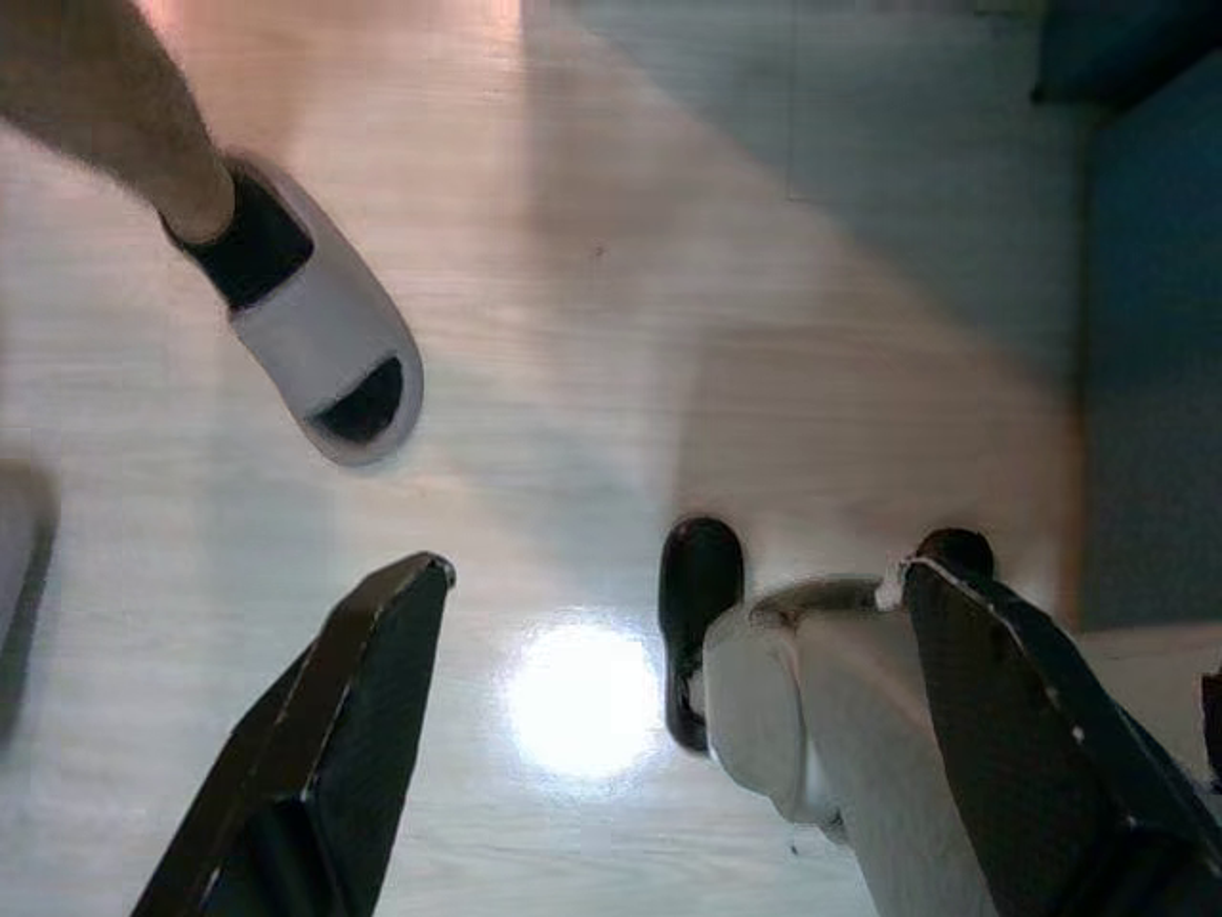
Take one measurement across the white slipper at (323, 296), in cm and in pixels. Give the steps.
Actual size ≈ 10.6 cm
Edge pixels: (248, 347), (365, 268)
Size in the image = √((365 − 248)² + (347 − 268)²) = 141 px
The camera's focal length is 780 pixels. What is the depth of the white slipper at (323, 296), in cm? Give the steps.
Distance from the camera = focal length × actual size / size in the image = 780 × 10.6 / 141 = 58.6 cm
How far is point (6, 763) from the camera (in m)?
0.615
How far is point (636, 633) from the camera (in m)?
0.634
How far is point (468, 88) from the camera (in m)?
0.625
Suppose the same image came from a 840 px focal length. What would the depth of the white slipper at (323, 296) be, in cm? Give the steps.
Distance from the camera = focal length × actual size / size in the image = 840 × 10.6 / 141 = 63.1 cm
